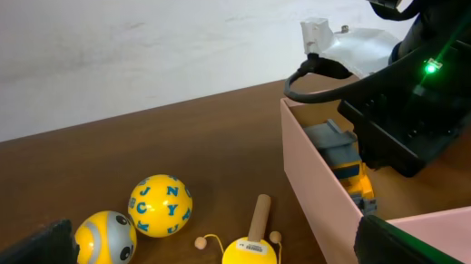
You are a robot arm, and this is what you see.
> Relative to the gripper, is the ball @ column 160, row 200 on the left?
yes
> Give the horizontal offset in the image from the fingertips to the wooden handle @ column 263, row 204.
4.8 centimeters to the right
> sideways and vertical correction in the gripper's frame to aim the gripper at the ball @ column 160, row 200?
5.6 centimeters to the left; 11.4 centimeters down
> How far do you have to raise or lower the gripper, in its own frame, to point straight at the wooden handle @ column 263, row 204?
13.8 centimeters down
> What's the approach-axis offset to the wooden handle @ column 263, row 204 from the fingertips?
17.5 centimeters
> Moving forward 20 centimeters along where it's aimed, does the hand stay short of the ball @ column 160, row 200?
no
